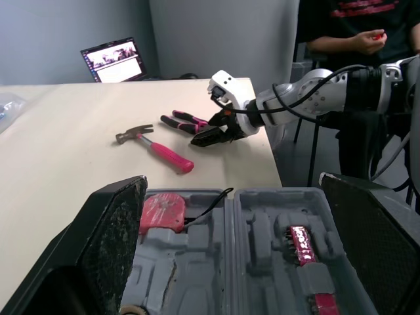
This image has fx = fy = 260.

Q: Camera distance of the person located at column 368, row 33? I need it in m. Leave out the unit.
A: 0.893
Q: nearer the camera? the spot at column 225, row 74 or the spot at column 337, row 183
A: spot at column 337, row 183
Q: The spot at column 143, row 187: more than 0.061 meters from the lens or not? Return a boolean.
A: True
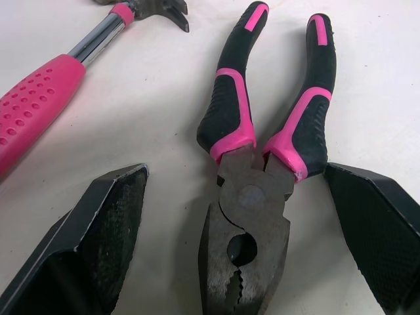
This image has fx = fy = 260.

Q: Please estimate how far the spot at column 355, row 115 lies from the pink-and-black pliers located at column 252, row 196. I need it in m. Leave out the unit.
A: 0.071
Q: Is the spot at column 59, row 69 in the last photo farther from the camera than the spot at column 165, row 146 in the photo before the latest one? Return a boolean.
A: False
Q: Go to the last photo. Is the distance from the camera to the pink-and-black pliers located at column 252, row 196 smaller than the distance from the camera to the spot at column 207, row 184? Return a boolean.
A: True
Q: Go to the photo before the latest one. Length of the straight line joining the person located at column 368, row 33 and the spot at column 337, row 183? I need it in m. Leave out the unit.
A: 1.046
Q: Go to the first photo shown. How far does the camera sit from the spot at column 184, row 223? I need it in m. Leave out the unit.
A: 0.312
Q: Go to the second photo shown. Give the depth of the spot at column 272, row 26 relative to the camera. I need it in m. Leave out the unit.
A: 0.142
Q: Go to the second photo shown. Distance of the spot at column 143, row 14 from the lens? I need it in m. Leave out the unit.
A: 0.144
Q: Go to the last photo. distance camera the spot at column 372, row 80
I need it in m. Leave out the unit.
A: 0.122
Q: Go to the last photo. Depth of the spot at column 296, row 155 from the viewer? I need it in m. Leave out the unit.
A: 0.084
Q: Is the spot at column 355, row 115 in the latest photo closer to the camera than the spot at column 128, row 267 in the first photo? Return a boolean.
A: False
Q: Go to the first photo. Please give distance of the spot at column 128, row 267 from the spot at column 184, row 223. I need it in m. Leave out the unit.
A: 0.236
